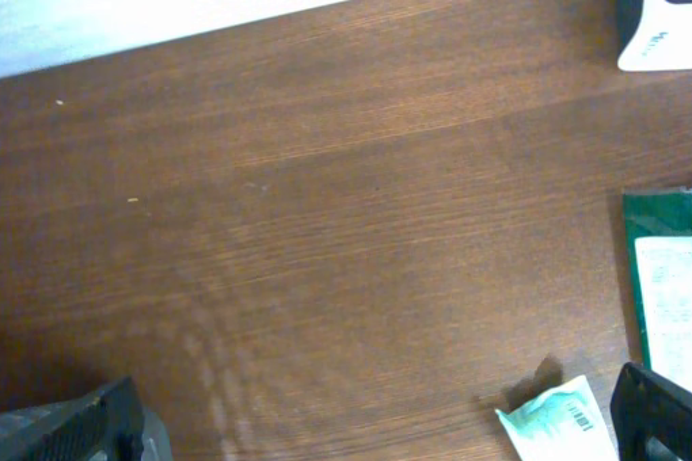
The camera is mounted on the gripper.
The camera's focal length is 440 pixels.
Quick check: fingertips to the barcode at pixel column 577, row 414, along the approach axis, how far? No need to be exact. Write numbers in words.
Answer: Eighteen centimetres.
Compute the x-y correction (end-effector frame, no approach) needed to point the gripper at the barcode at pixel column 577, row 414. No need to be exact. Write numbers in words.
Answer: Right seventeen centimetres; down twenty centimetres.
